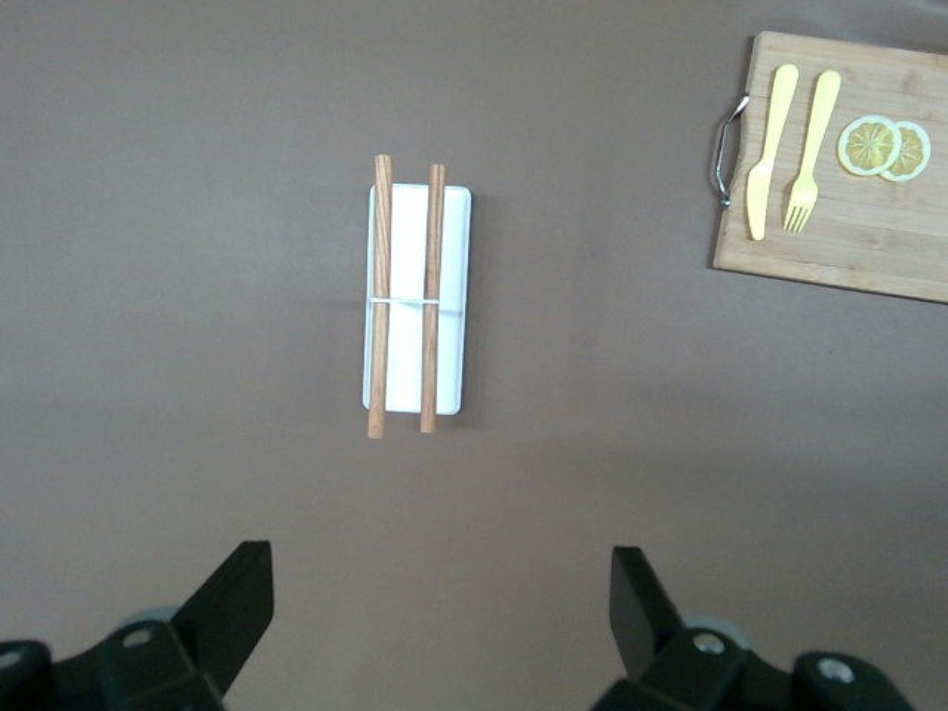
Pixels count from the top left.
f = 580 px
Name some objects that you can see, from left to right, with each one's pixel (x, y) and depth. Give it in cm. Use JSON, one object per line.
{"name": "wooden stick", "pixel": [382, 163], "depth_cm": 48.0}
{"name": "white rectangular tray", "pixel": [409, 202], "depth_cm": 58.1}
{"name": "wooden stick", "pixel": [437, 174], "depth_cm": 50.2}
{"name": "yellow knife", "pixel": [785, 79], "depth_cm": 57.4}
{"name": "yellow fork", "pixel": [805, 188], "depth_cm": 58.1}
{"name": "lemon slice", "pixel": [870, 145], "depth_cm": 57.9}
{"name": "wooden cutting board", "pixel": [873, 234], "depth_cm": 58.9}
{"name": "lemon slice", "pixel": [913, 157], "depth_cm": 58.0}

